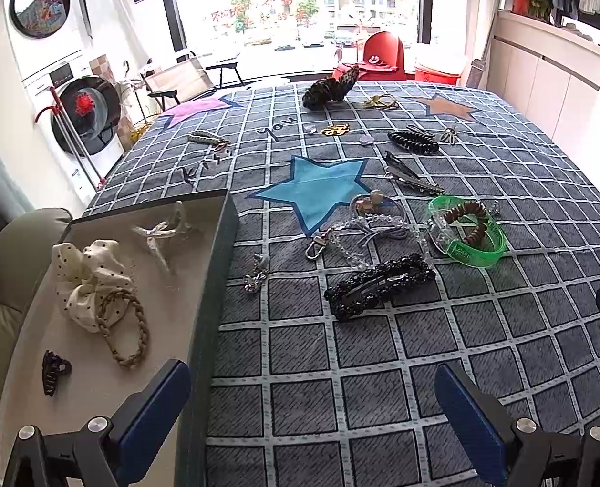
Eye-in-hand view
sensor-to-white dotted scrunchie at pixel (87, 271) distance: 21 cm
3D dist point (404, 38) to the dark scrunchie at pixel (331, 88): 194 cm
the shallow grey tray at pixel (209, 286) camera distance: 19 cm
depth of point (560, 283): 18 cm
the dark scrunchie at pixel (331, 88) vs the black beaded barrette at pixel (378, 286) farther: the dark scrunchie
